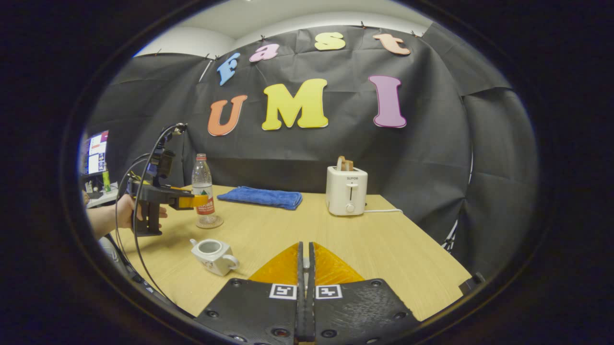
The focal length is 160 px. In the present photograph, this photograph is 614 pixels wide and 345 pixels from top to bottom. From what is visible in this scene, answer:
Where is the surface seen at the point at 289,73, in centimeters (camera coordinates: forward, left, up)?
(65.4, 10.9, 64.0)

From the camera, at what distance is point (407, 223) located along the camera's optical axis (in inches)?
14.86

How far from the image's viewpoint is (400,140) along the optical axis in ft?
1.837

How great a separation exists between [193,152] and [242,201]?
634 millimetres

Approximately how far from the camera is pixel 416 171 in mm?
563

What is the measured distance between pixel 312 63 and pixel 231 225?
3.028ft

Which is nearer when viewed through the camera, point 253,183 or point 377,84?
point 377,84

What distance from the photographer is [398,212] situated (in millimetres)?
474

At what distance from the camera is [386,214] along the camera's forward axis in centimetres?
46.2

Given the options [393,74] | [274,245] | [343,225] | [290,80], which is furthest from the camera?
[290,80]

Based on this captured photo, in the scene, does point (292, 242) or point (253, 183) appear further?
point (253, 183)

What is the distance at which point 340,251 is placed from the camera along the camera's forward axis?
11.14 inches

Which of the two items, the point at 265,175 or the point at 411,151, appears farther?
the point at 265,175

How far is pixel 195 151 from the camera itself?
80.2 centimetres

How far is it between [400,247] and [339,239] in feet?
0.487

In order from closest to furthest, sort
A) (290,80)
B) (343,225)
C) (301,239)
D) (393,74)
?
1. (301,239)
2. (343,225)
3. (393,74)
4. (290,80)

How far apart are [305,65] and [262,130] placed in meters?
0.481

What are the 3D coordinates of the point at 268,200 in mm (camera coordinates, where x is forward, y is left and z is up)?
(562, 154, -104)

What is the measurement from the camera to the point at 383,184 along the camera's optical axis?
0.656m

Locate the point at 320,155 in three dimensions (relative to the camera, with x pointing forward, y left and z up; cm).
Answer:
(67.1, -5.2, 10.4)

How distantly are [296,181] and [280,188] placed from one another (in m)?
0.092

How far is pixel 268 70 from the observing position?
2.254ft

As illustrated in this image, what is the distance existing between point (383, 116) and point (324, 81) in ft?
1.121
